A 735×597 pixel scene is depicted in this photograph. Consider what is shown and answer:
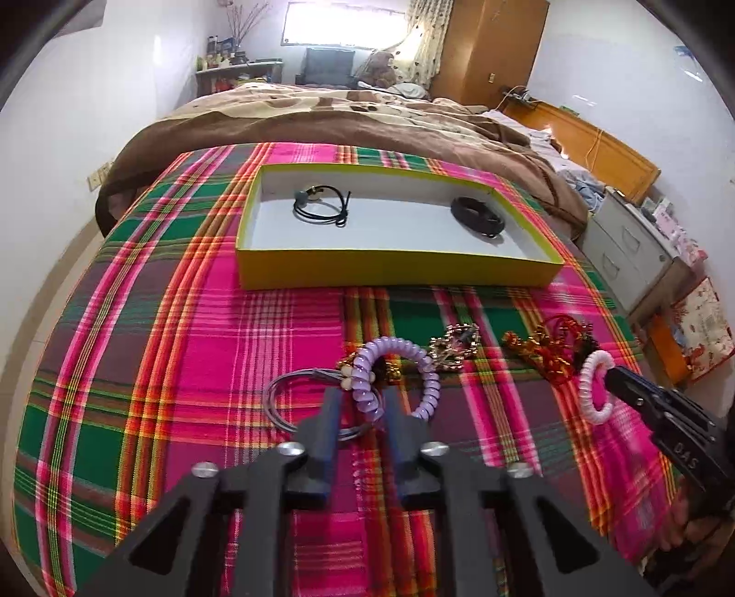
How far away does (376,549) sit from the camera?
0.316 ft

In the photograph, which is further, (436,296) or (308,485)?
(436,296)

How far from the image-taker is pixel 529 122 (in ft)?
4.636

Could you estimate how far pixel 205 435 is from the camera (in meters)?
0.116

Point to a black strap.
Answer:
(478, 216)

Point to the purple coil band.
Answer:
(395, 377)

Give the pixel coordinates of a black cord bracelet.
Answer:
[322,207]

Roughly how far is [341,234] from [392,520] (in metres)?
0.208

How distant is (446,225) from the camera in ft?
0.885

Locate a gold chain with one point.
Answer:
(453,349)

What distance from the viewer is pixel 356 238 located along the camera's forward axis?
22.8 centimetres

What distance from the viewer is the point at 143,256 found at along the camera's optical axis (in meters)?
0.181

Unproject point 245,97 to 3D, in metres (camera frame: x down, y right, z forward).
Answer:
(-0.835, -0.441, 0.738)

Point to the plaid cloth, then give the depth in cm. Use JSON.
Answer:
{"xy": [184, 345], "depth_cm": 14.4}

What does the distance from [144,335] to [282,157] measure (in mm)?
310

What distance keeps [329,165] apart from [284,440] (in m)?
0.256

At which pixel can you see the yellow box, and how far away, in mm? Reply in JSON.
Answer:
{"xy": [391, 271], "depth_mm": 187}

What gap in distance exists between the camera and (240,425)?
124 mm

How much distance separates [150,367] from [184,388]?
0.029m

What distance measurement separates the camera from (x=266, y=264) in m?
0.162

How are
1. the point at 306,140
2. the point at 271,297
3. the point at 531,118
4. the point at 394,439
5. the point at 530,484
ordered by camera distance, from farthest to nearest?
the point at 531,118 → the point at 306,140 → the point at 271,297 → the point at 394,439 → the point at 530,484

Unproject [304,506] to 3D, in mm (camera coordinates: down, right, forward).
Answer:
(48, -16, 61)

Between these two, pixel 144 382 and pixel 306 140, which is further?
pixel 306 140
